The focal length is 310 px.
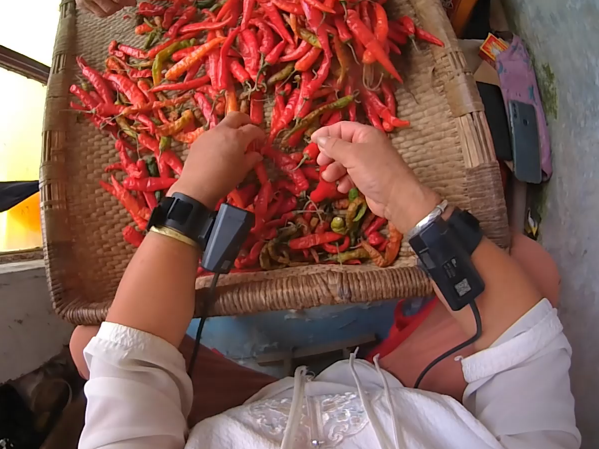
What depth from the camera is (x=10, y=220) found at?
0.625 metres

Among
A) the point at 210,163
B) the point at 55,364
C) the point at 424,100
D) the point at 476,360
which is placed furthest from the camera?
the point at 55,364

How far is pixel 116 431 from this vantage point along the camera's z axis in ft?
0.552

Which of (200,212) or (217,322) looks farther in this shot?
(217,322)

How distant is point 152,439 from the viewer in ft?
0.587

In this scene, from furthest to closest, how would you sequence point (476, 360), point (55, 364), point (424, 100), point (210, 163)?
point (55, 364), point (424, 100), point (210, 163), point (476, 360)

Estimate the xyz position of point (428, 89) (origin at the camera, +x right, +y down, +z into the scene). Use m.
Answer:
(0.174, -0.171, 0.348)

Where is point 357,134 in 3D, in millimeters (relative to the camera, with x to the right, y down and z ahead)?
(60, -89, 294)

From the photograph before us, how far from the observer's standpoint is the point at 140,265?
0.266 m

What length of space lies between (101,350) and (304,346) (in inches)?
21.88

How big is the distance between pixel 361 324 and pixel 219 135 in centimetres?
55.9

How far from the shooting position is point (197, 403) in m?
0.345

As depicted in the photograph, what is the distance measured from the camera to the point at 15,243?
651mm

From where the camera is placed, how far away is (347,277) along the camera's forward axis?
0.311 metres

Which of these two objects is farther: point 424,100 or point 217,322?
point 217,322

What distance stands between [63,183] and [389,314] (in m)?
0.717

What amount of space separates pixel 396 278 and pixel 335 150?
139 millimetres

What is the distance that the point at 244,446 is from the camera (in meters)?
0.206

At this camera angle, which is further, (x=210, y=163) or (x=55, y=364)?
(x=55, y=364)

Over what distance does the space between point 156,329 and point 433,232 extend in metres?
0.254

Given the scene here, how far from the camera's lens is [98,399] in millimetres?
189

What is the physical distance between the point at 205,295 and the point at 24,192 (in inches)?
26.55

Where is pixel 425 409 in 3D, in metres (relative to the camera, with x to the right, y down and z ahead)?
(0.122, 0.161, 0.224)
